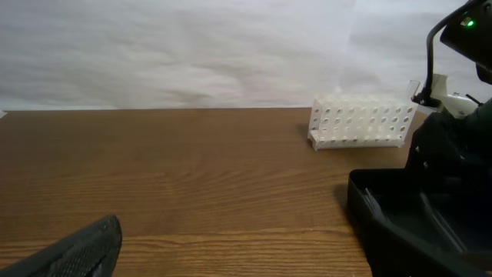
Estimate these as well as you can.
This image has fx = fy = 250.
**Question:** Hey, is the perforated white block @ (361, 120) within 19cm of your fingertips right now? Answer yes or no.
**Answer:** no

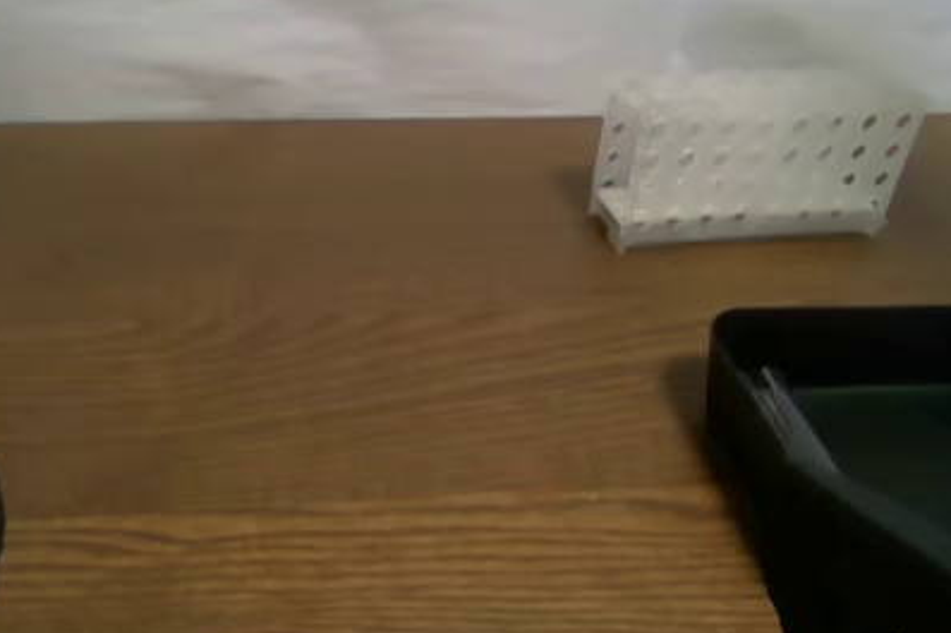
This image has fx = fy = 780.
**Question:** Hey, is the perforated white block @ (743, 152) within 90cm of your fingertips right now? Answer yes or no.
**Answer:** yes

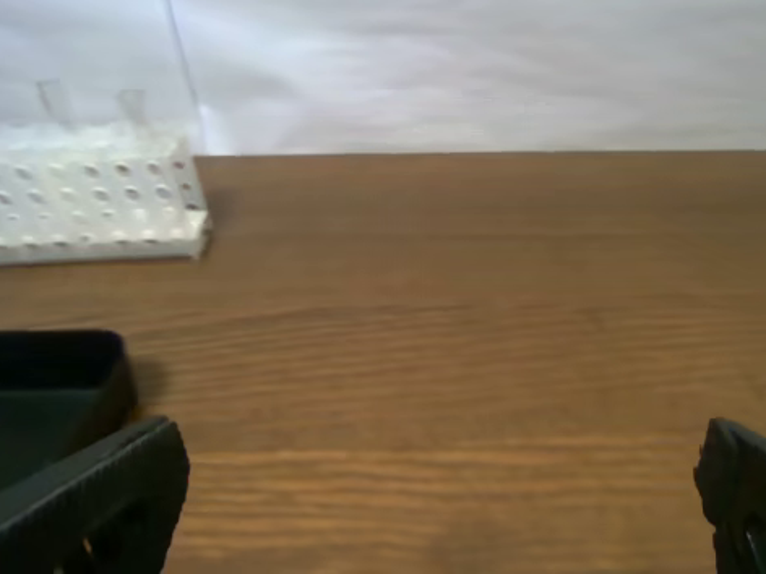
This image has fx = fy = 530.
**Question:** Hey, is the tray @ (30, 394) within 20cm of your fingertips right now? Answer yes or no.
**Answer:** no

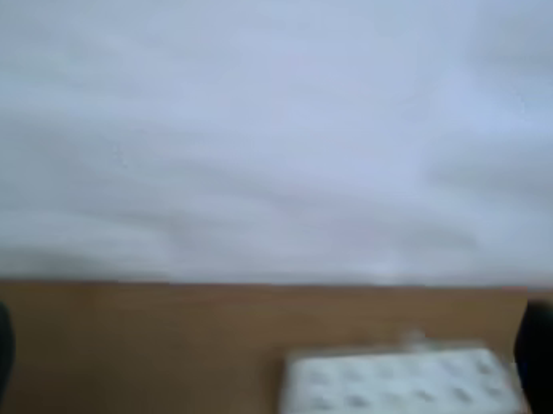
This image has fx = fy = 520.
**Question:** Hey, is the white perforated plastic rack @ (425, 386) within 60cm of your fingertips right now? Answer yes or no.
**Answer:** yes

